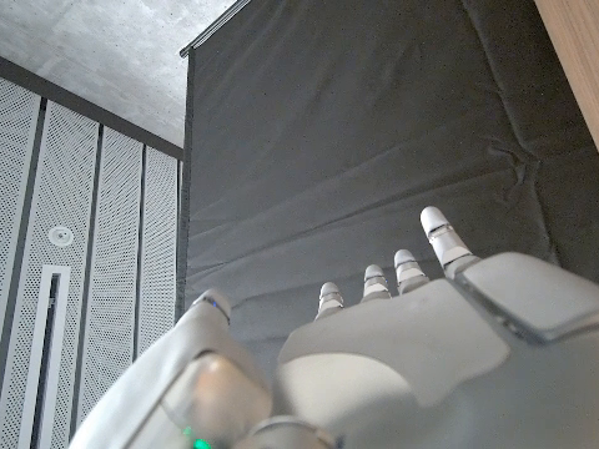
Quick one: depth of the black curtain at [348, 149]? In centimeters, please. Answer in JSON.
Answer: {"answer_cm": 55.2}
Which is at a greater distance from the camera, the spot at [554, 236] or the spot at [119, 126]? Answer in JSON.
Answer: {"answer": "spot at [119, 126]"}
Could you figure out which of the spot at [167, 155] and the spot at [494, 94] is farther away? Answer in JSON.
Answer: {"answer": "spot at [167, 155]"}
From the camera, how far is the spot at [372, 61]? In centimeters, please. Answer in JSON.
Answer: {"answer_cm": 56.8}
Am I right that the spot at [253, 168] is closer to the camera than the spot at [288, 227], or not? Answer in JSON.
Answer: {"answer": false}
Determine the distance from the spot at [554, 236] to the black curtain at [348, 149]. In centimeters, please. Answer in JSON.
Answer: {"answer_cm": 36.2}
For the log: distance between the spot at [372, 61] and the spot at [253, 168]? In centimeters, please. Answer in JSON.
Answer: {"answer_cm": 34.1}
dist the spot at [494, 94] to the spot at [167, 155]? In centimeters, please. Answer in JSON.
Answer: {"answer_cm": 154.8}
